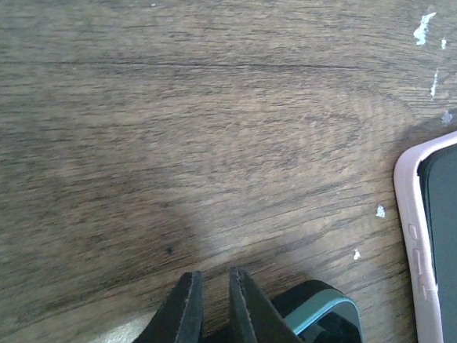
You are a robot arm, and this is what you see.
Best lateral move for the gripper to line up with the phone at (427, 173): right.
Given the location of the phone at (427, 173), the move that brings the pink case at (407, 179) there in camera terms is 0.7 cm right, 0.3 cm up and 0.3 cm back.
